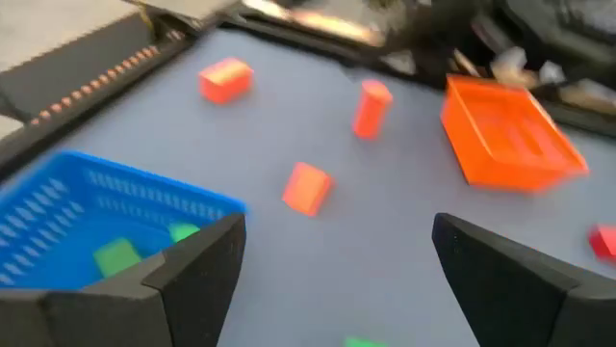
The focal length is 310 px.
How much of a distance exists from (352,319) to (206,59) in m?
0.41

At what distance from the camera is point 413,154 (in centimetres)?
38.2

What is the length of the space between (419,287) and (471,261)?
19.8 centimetres

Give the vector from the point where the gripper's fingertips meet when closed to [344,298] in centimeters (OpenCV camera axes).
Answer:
(1.7, 7.8, 13.8)

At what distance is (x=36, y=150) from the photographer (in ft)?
0.96

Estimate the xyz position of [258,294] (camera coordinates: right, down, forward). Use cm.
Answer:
(-4.0, 9.0, 23.9)

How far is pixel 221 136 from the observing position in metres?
0.35

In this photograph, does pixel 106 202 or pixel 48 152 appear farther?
pixel 48 152

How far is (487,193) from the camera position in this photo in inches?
13.99

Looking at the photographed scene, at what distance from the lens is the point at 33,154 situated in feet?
0.95

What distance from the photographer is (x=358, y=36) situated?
1.860 feet

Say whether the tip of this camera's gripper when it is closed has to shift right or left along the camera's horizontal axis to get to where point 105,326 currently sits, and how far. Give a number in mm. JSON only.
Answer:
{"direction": "left", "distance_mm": 41}

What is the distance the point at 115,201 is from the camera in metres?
0.25

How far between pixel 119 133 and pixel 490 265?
1.196ft

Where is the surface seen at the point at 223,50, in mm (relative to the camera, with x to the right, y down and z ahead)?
(-136, -196, 485)

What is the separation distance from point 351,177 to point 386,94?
0.340 ft

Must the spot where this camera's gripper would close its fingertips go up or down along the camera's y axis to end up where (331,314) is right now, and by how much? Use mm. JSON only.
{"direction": "down", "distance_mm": 86}

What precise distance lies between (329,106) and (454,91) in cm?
16.2

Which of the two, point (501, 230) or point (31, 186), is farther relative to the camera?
point (501, 230)

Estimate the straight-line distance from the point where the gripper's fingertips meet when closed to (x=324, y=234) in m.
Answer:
0.18

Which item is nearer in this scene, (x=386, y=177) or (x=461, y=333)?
(x=461, y=333)

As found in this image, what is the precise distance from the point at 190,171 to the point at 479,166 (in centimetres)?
30.5

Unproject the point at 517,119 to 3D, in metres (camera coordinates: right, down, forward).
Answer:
(0.282, -0.078, 0.422)

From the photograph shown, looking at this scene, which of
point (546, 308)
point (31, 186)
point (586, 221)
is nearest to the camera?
point (546, 308)

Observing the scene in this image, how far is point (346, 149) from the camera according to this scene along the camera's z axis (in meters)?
0.37

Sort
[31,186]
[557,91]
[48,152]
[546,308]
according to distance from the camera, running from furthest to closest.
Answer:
[557,91] → [48,152] → [31,186] → [546,308]

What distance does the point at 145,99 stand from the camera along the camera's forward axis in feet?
1.24
